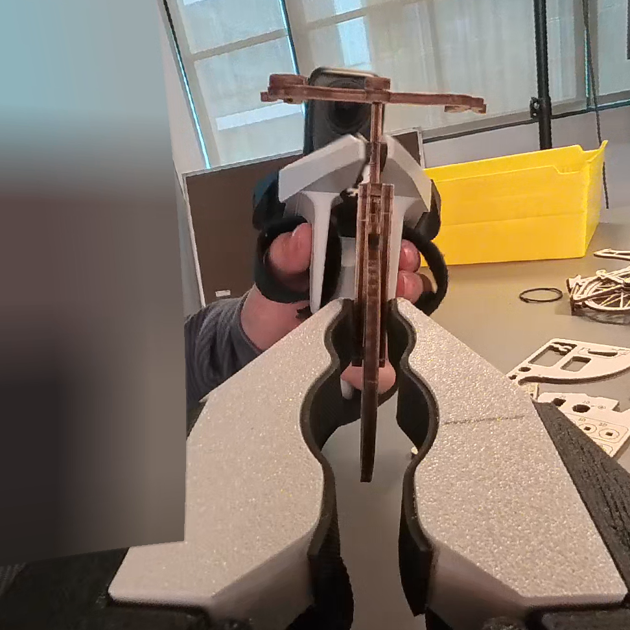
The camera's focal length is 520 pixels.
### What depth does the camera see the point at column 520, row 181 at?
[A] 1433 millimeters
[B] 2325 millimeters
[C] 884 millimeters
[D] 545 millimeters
D

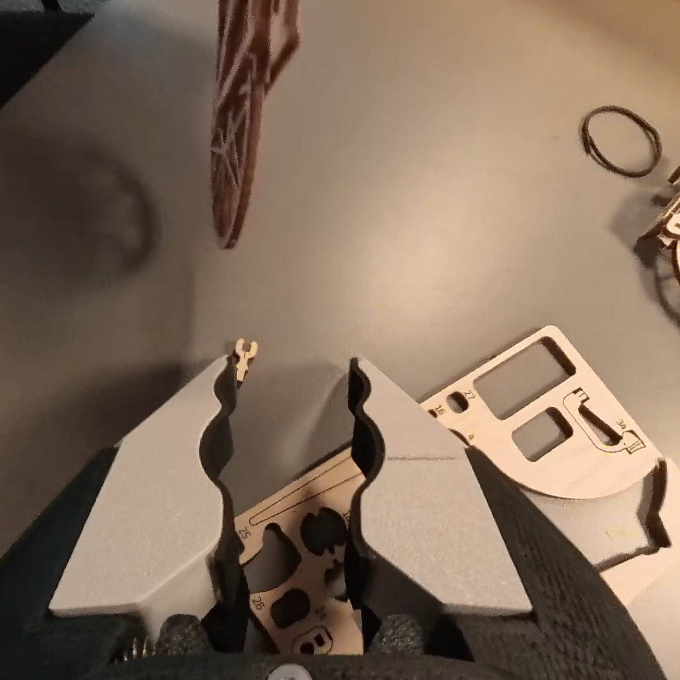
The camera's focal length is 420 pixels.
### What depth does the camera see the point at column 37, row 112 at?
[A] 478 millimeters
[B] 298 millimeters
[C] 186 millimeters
C

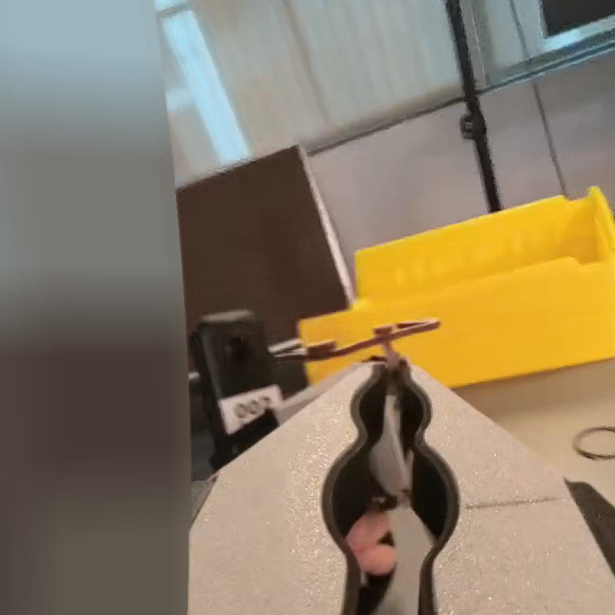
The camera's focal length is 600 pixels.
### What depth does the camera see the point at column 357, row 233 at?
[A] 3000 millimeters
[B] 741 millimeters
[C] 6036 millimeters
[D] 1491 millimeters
A

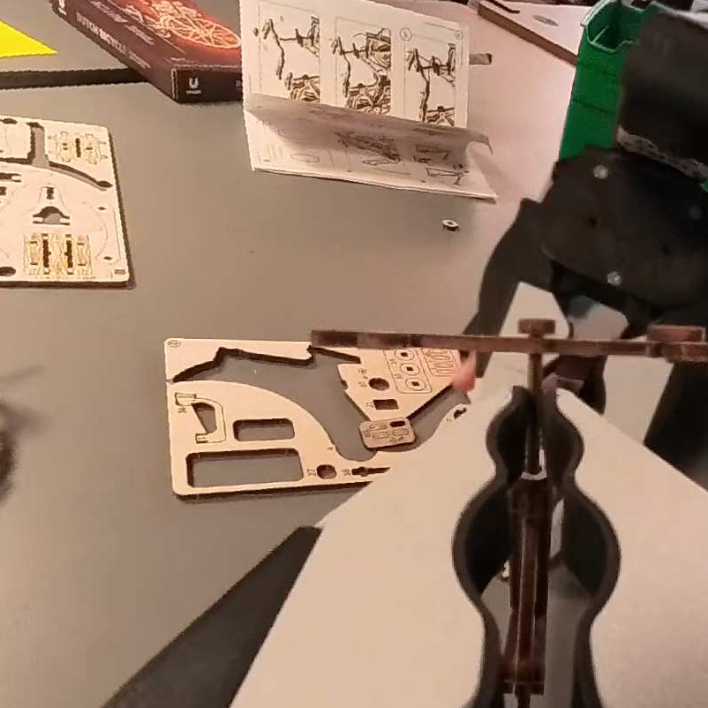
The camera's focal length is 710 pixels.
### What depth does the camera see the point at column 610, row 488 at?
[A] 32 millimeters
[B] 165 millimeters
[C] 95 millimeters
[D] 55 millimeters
C

